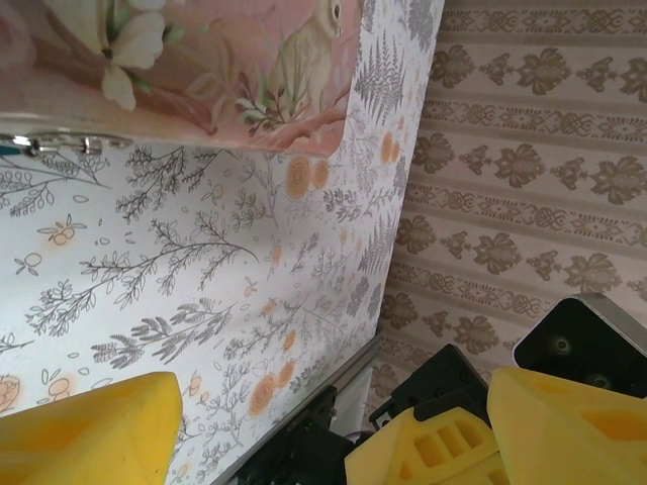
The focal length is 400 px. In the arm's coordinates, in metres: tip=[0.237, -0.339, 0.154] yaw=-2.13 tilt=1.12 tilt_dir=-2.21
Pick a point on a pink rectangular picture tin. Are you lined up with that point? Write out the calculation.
Pink rectangular picture tin: pixel (253, 75)
Spot straight below the gripper: (4, 259)
Gap right in the picture ≈ 0.050 m
Gap up in the picture ≈ 0.061 m
Picture right, in the arm's axes = (cos(yaw), sin(yaw)) = (cos(-2.13), sin(-2.13)) = (-0.531, -0.848)
Picture up, in the arm's axes = (-sin(yaw), cos(yaw)) = (0.848, -0.531)
Move = gap right × picture right + gap up × picture up = 0.050 × (-0.531, -0.848) + 0.061 × (0.848, -0.531) = (0.025, -0.075) m
Target = tip + move = (0.237, -0.339) + (0.025, -0.075) = (0.262, -0.414) m
Length of the move = √(0.025² + (-0.075)²) = 0.079 m
Lined up (within 0.02 m)? 0.079 ≥ 0.02, so no
